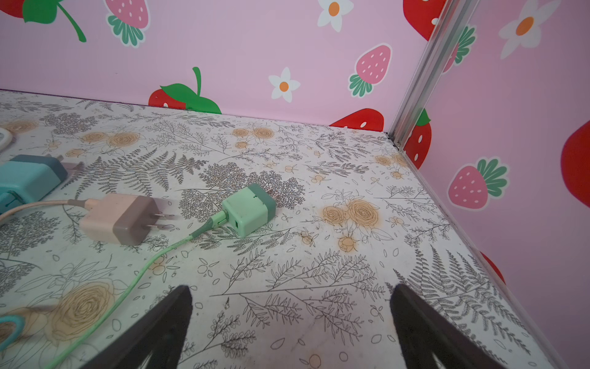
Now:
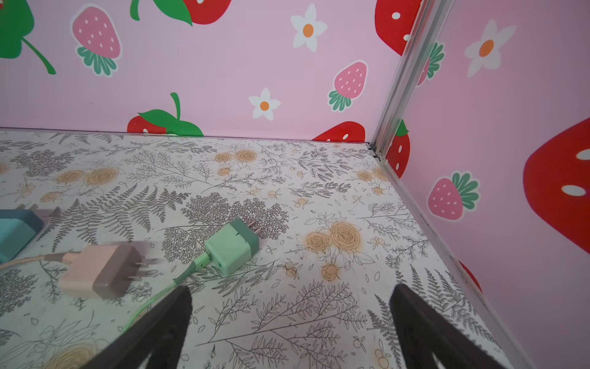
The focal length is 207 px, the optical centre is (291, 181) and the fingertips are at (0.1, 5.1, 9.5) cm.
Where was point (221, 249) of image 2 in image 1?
[239, 208]
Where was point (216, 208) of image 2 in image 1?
[233, 176]
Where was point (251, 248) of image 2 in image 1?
[268, 211]
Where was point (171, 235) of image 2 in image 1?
[189, 196]
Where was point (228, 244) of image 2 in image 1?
[246, 204]
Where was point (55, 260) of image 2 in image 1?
[77, 206]
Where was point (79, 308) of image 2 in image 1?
[98, 251]
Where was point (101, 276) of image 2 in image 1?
[121, 220]
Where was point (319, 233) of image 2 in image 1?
[336, 207]
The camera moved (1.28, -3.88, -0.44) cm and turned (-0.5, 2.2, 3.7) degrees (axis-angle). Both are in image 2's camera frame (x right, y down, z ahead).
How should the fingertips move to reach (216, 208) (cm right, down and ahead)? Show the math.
Match in image 1: (233, 176)
Lens distortion: small, but non-square pixels can throw off triangulation
Depth ≈ 29.2 cm
Right of the camera ≈ -10.6 cm
Down from the camera ≈ 3.5 cm
Offset = (right, down, depth) − fingertips = (-10.6, 3.5, 29.2) − (0.1, 5.1, 9.5) = (-10.7, -1.6, 19.7) cm
If I closed now, would that point be between the fingertips? no
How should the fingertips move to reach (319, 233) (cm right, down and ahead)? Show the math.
Match in image 1: (336, 207)
Lens distortion: small, but non-square pixels can throw off triangulation
Depth ≈ 28.0 cm
Right of the camera ≈ 3.8 cm
Down from the camera ≈ 6.6 cm
Offset = (right, down, depth) − fingertips = (3.8, 6.6, 28.0) − (0.1, 5.1, 9.5) = (3.7, 1.5, 18.5) cm
If I closed now, would that point be between the fingertips? no
